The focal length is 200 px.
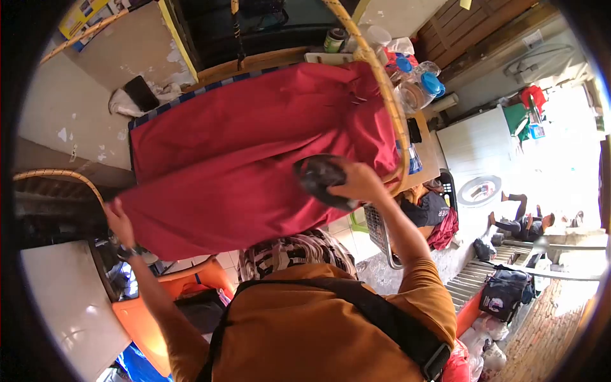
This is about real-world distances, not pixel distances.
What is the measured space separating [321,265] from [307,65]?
2.102 feet

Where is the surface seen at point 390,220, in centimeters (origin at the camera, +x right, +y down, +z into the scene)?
(14.9, 7.0, 35.6)

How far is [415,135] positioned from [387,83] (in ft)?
1.40

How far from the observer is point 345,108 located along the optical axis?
23.85 inches

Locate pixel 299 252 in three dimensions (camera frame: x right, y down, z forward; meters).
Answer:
(-0.030, 0.145, 0.403)

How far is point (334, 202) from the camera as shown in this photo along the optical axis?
20.72 inches

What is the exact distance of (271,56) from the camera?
1.930 ft

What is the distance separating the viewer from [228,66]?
584 millimetres

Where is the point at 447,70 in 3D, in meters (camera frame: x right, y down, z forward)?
(1.052, -0.903, 1.083)

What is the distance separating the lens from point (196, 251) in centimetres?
53.5

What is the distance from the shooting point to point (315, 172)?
0.40 m

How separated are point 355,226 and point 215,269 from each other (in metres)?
0.95

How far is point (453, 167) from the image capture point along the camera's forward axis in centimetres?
149.0

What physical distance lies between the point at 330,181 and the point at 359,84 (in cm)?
42.7

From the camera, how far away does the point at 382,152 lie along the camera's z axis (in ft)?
1.96

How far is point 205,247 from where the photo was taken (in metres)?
0.54
